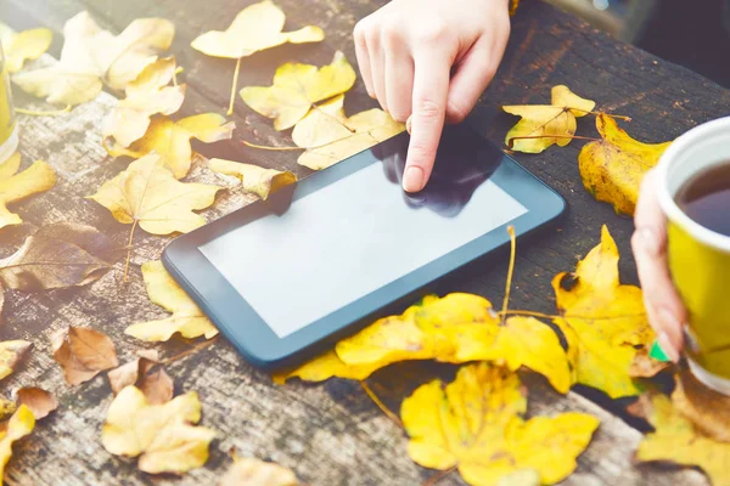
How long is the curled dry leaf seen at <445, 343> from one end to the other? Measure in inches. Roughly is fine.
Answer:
I'd say 5 in.
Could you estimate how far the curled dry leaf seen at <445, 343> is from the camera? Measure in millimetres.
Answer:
About 454 mm from the camera.
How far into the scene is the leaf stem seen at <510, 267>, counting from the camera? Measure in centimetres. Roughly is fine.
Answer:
I'd say 49 cm.
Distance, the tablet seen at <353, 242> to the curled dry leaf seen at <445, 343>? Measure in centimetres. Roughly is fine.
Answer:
Approximately 8 cm.
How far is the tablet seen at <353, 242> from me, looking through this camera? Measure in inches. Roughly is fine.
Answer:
It's roughly 20 in from the lens.
